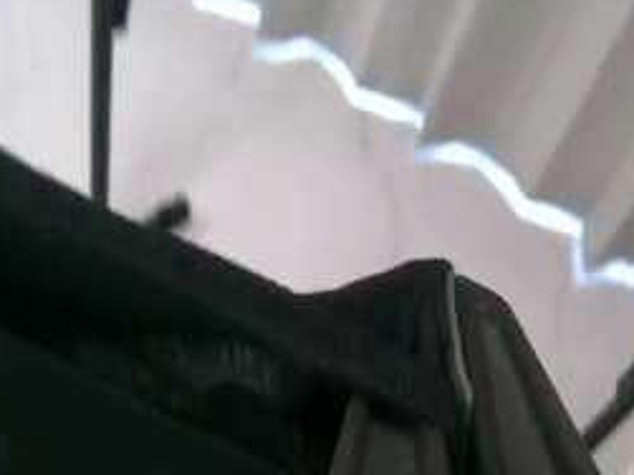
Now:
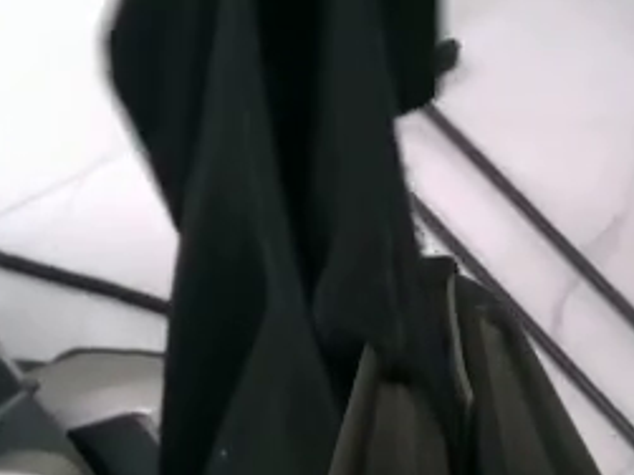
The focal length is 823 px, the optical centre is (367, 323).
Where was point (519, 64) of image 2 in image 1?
[251, 210]
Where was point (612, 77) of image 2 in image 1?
[343, 210]
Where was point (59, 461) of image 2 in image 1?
out of view
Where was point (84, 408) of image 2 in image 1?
out of view
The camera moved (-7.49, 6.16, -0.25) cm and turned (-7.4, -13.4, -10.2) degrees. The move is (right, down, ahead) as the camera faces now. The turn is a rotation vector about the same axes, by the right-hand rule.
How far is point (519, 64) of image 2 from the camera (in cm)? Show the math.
Same point in image 1: (251, 210)
Lens distortion: small
Corrected for the turn = (251, 210) rotated by (7.4, 13.4, 10.2) degrees = (475, 98)
Disparity in x = 475 - 519 = -44 px
Pixels from centre = 475 - 367 = 108 px
Depth = (focal length * move right - pixels from centre * move ahead) / disparity = (823 * (-7.49) - 108 * (-0.25)) / (-44) = (-6164.27 - (-27)) / (-44) = -6137.27 / (-44) = 139.5 cm
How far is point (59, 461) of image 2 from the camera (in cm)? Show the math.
Same point in image 1: out of view, so can't triangulate
Estimated depth ≈ 52.9 cm
